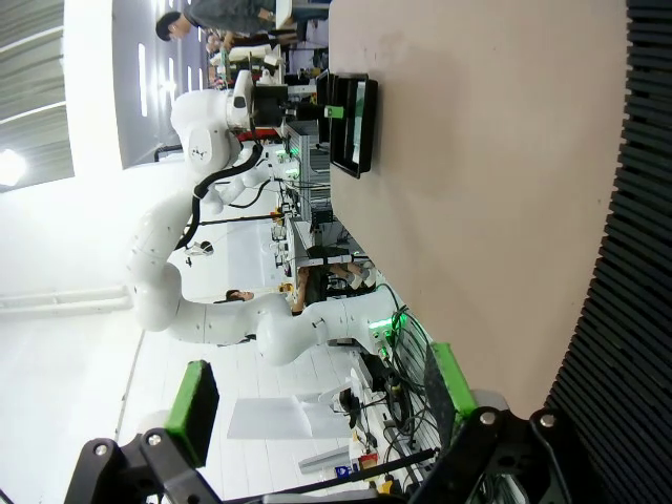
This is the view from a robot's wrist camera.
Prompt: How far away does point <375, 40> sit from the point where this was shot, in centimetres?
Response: Depth: 60.3 centimetres.

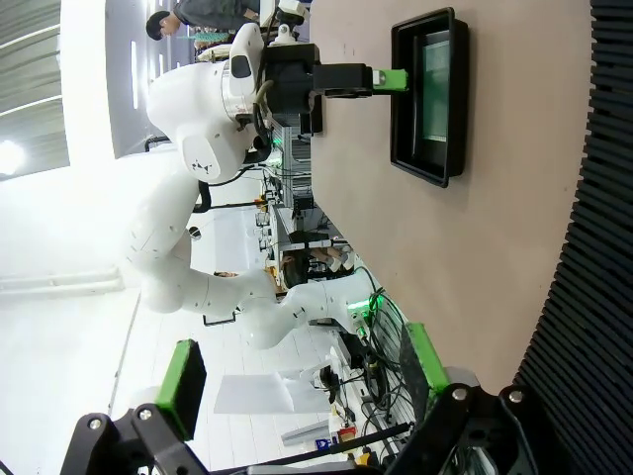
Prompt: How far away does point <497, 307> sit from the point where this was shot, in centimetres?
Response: Depth: 33.1 centimetres.

